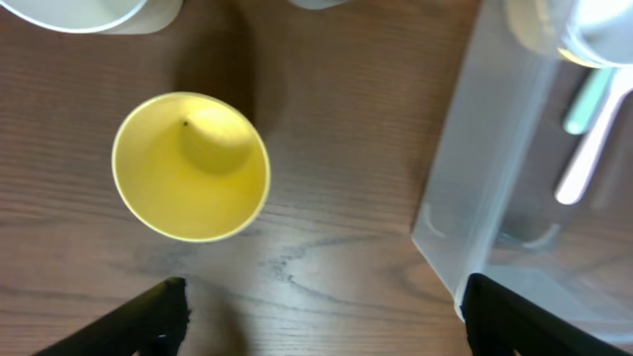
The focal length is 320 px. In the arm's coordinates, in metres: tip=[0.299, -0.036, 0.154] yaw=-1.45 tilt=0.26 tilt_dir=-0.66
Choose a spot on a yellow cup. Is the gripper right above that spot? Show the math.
Yellow cup: at (192, 166)
Where the gripper would land: (278, 166)
Offset right in the picture ≈ -0.062 m
Offset up in the picture ≈ 0.004 m
Picture right, in the arm's axes = (cos(yaw), sin(yaw)) = (cos(-1.45), sin(-1.45)) = (0.121, -0.993)
Picture up, in the arm's axes = (-sin(yaw), cos(yaw)) = (0.993, 0.121)
Move = offset right * picture right + offset up * picture up = -0.062 * (0.121, -0.993) + 0.004 * (0.993, 0.121) = (-0.004, 0.062) m
New position = tip + move = (0.299, -0.036) + (-0.004, 0.062) = (0.295, 0.026) m
Length of the move = sqrt((-0.004)^2 + 0.062^2) = 0.062 m
Lined up (within 0.02 m)? 0.062 >= 0.02, so no
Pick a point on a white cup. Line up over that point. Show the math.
White cup: at (73, 16)
Where the gripper would land: (278, 166)
Offset right in the picture ≈ -0.098 m
Offset up in the picture ≈ 0.090 m
Picture right, in the arm's axes = (cos(yaw), sin(yaw)) = (cos(-1.45), sin(-1.45)) = (0.121, -0.993)
Picture up, in the arm's axes = (-sin(yaw), cos(yaw)) = (0.993, 0.121)
Move = offset right * picture right + offset up * picture up = -0.098 * (0.121, -0.993) + 0.090 * (0.993, 0.121) = (0.078, 0.108) m
New position = tip + move = (0.299, -0.036) + (0.078, 0.108) = (0.377, 0.072) m
Length of the move = sqrt(0.078^2 + 0.108^2) = 0.133 m
Already lined up (within 0.02 m)? 0.133 >= 0.02, so no
